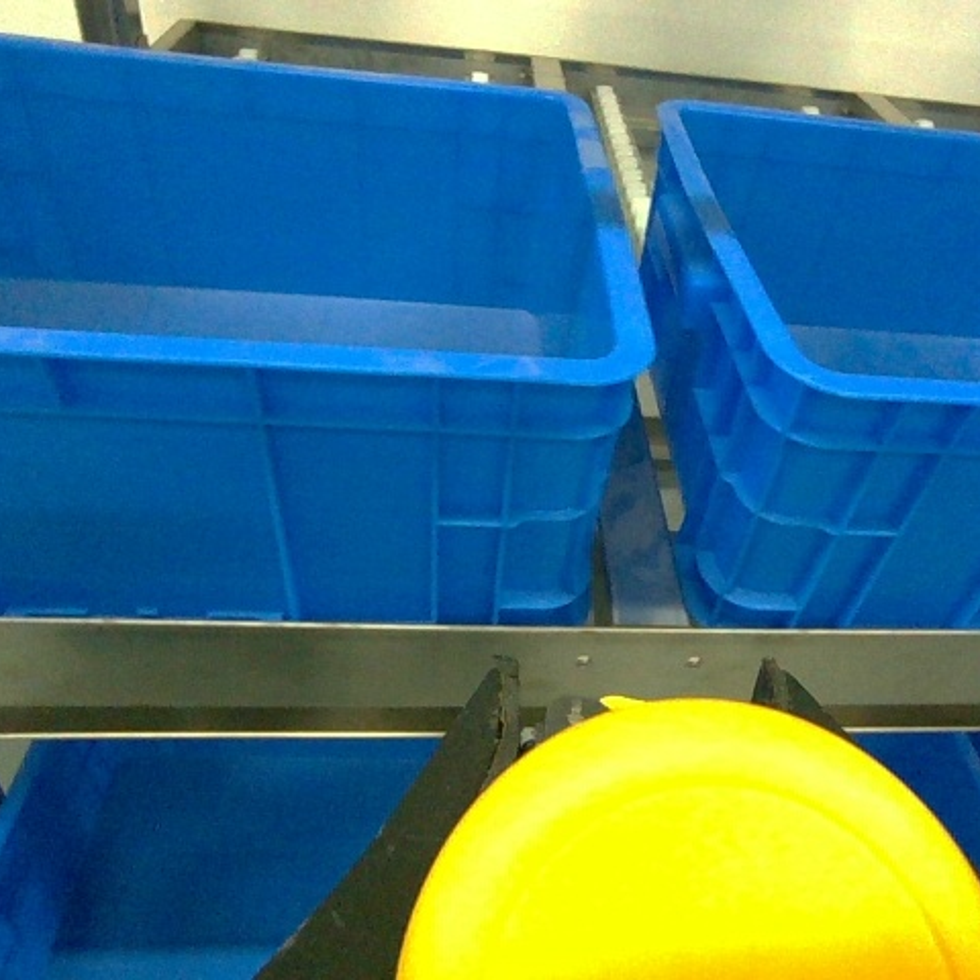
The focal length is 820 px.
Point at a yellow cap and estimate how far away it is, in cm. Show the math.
Location: (674, 838)
Endpoints: (450, 840), (950, 840)
Size in the image = 950 − 450 = 500 px
Physical size ≈ 4.0 cm
Distance from the camera = focal length × physical size / size in the image = 820 × 4.0 / 500 = 6.6 cm
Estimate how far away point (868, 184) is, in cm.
56.4
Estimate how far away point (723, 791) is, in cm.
6.7
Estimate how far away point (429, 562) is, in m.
0.345
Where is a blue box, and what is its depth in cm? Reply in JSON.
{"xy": [927, 335], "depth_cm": 65.9}
